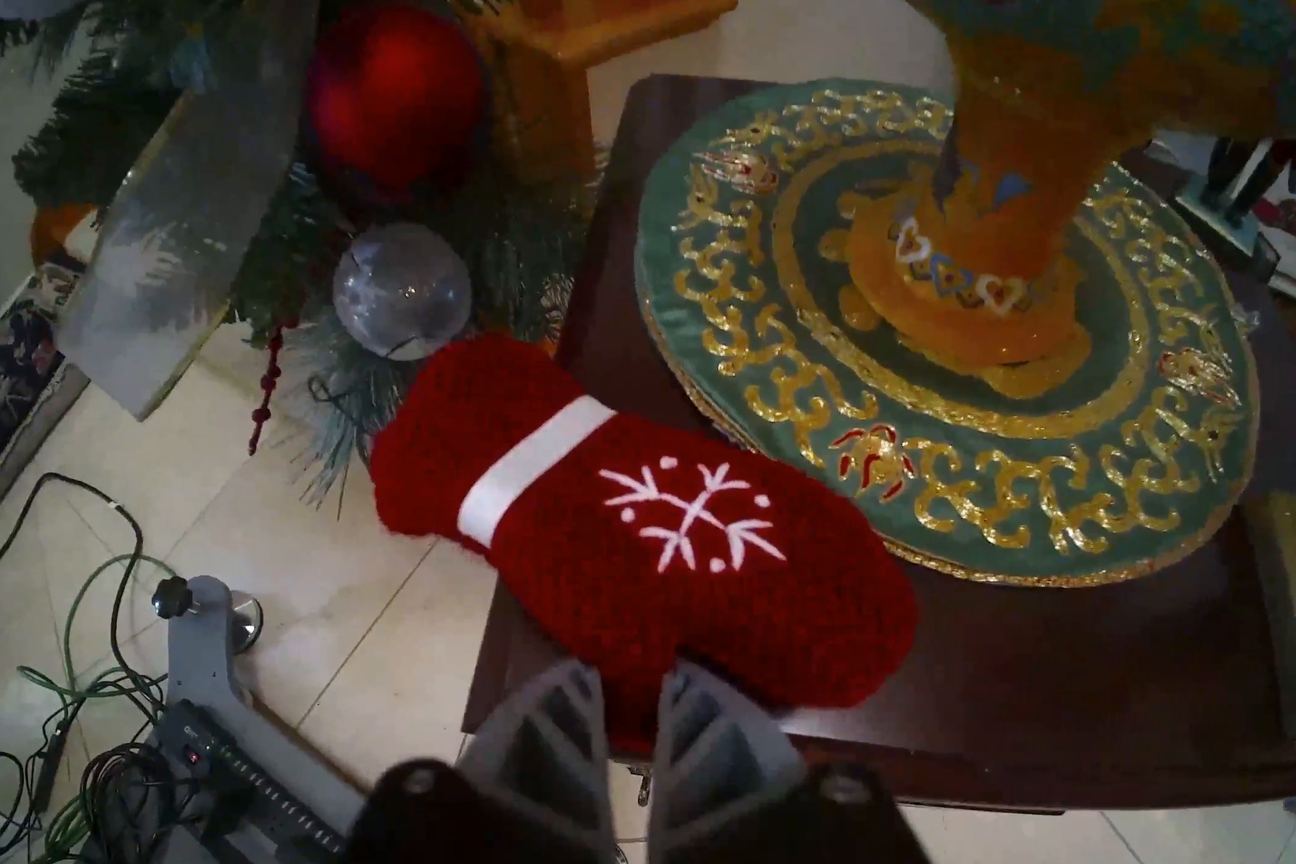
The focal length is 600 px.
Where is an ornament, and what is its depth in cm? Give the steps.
Pixel: (403, 289)
Edge pixels: (348, 332), (452, 249)
Apparent size = √((452 - 348)² + (332 - 249)²) = 133 px
Real size ≈ 7.4 cm
Depth = focal length × real size / apparent size = 600 × 7.4 / 133 = 33.4 cm
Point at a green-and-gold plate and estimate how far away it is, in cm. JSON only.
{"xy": [996, 475], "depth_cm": 17.6}
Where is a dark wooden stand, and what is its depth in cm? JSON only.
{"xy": [1127, 694], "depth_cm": 15.0}
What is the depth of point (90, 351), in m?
0.25
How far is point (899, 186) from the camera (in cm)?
23.5
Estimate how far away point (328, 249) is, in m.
0.25
